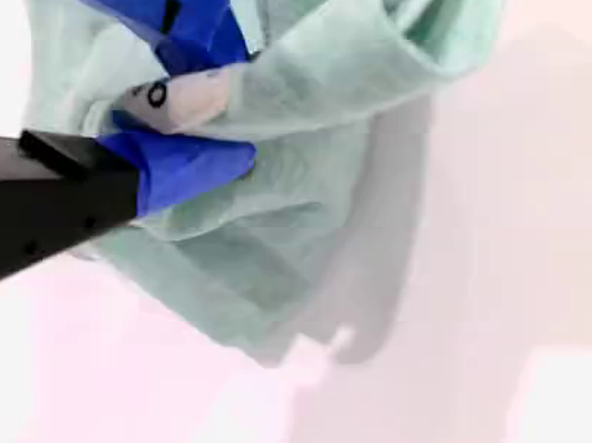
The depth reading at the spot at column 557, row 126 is 12.6 centimeters.
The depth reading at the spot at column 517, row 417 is 12.5 centimeters.
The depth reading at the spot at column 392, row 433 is 13.9 centimeters.
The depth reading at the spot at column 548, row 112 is 12.8 centimeters.
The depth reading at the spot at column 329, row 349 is 15.1 centimeters.
